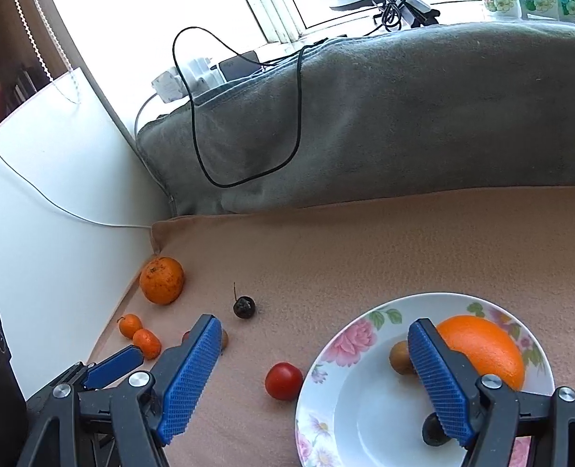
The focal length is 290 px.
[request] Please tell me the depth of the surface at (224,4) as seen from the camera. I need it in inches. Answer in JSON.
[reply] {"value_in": 28.6}
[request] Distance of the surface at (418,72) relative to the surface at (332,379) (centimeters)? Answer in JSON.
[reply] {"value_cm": 26.5}
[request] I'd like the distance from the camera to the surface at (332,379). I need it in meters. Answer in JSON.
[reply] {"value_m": 0.200}
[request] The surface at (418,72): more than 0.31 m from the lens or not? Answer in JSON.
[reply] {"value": false}
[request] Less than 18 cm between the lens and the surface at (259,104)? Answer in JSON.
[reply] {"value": false}
